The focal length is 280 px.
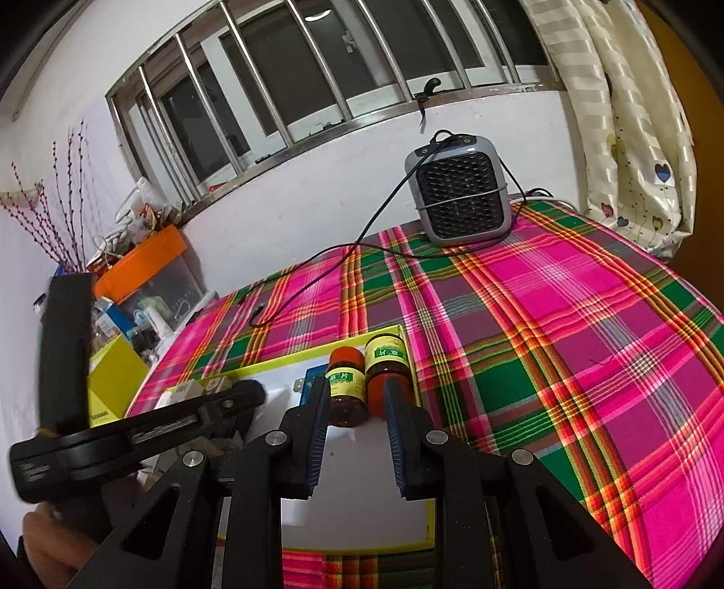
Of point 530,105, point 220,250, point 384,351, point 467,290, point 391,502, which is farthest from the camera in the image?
point 220,250

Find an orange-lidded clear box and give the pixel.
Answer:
(140,263)

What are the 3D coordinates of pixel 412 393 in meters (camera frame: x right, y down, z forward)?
(0.033, 0.051, 0.169)

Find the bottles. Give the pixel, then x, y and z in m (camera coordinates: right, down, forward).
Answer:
(346, 394), at (-0.008, 0.052, 0.171)

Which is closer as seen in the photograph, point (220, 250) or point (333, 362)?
point (333, 362)

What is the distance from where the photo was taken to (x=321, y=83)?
49.0 cm

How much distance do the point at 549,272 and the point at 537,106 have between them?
0.53 m

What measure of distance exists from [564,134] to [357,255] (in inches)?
24.25

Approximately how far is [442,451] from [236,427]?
0.618 ft

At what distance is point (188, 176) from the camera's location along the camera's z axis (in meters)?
0.62

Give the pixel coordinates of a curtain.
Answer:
[634,136]

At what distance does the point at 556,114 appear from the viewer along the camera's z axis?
419 mm

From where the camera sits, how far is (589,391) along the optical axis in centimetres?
12.7

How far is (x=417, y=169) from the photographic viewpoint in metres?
0.29

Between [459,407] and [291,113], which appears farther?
[291,113]

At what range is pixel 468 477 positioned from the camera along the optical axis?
0.06 metres

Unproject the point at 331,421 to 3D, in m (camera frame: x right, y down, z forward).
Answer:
(-0.020, 0.074, 0.180)

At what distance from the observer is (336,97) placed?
46.4 centimetres

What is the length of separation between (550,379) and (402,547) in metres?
0.14

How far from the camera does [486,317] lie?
221 mm
